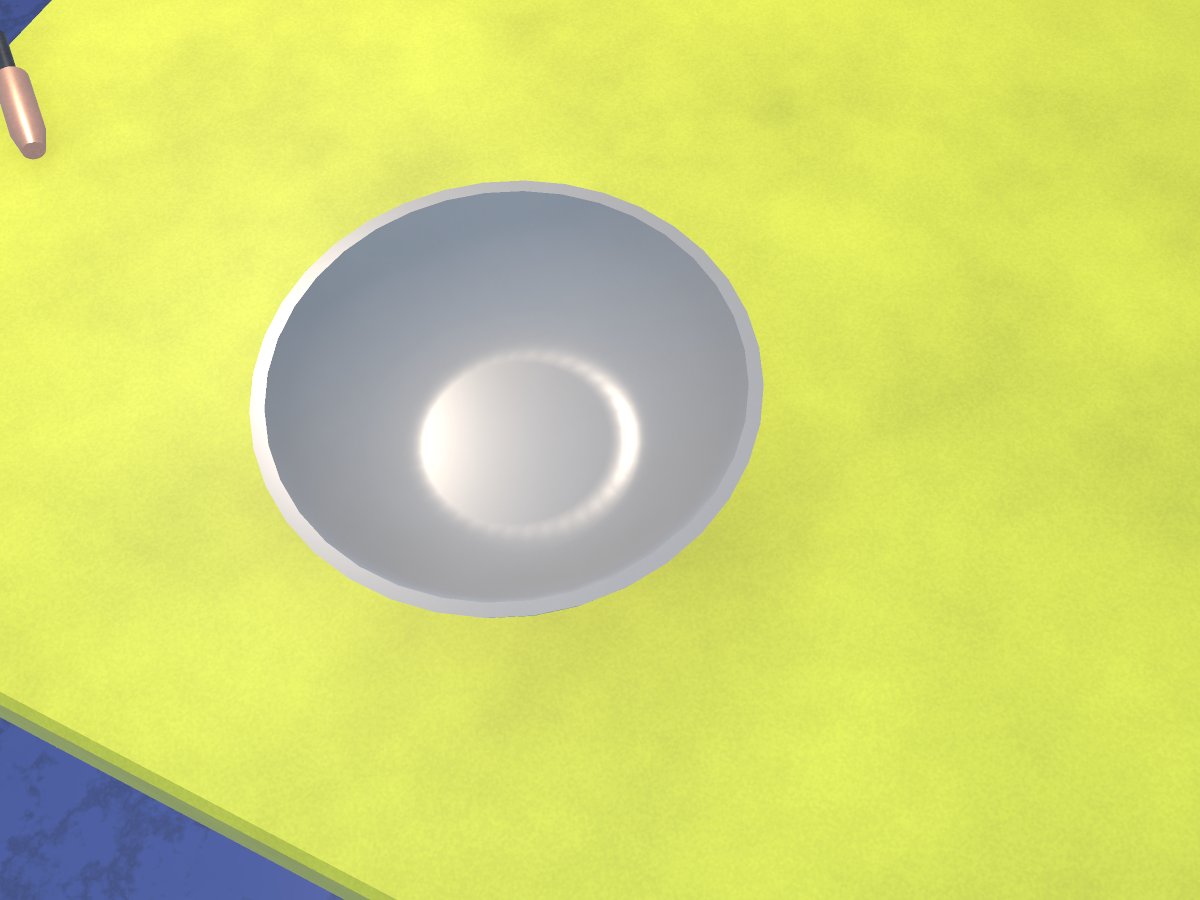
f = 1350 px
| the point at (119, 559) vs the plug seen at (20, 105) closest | the point at (119, 559) |
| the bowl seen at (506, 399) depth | 29.9 cm |
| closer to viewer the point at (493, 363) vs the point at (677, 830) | the point at (677, 830) |
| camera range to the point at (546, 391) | 30.0 cm |
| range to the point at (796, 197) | 33.0 cm |
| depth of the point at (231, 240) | 32.8 cm |
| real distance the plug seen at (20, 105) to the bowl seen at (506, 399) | 15.2 cm |
